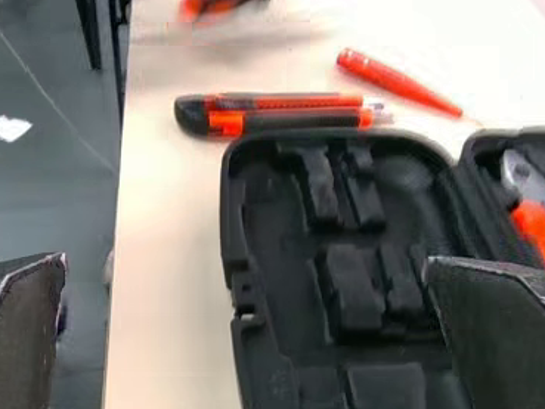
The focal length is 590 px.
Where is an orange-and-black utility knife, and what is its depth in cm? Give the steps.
Location: (226, 117)
Opposite edges: (176, 116), (389, 116)
Span in pixels = 389 - 176 = 213 px
Physical span ≈ 15.1 cm
Depth = focal length · physical span / span in pixels = 590 · 15.1 / 213 = 41.8 cm
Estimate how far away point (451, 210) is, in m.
0.328
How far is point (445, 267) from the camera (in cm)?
9.8
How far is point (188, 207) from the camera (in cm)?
35.6
